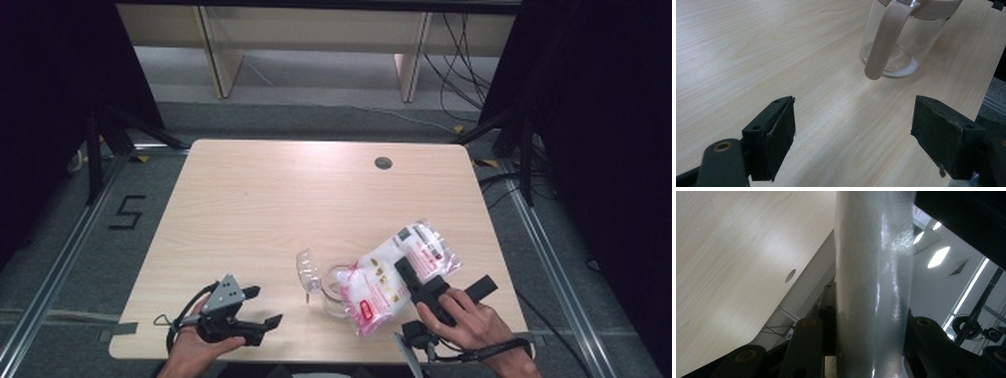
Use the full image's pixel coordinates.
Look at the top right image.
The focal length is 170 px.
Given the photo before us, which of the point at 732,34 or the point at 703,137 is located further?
the point at 732,34

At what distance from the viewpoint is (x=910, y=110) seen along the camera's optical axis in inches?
7.04

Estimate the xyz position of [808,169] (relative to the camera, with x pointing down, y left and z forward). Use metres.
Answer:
(0.059, 0.025, 0.132)

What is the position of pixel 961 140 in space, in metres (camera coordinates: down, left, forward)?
(0.018, -0.046, 0.065)

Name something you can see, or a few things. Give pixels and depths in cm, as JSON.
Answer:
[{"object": "beige handle", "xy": [884, 43], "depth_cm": 13.8}, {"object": "pitcher", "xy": [925, 35], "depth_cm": 16.0}]

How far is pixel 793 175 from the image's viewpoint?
12.8 cm

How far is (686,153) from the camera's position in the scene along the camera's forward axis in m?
0.128

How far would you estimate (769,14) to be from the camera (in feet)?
0.852

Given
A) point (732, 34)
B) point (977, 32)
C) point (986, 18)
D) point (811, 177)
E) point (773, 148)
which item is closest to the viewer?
point (773, 148)

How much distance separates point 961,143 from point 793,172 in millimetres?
113

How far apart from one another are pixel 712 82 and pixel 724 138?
68 mm

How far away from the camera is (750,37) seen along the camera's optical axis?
22.0 centimetres

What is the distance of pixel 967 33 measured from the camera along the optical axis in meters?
0.299

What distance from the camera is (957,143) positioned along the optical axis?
0.216 feet

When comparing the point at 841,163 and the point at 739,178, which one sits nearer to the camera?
the point at 739,178

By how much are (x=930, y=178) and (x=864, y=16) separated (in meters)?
0.258

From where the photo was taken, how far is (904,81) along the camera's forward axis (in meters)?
0.204

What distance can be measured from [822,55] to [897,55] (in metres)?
0.092
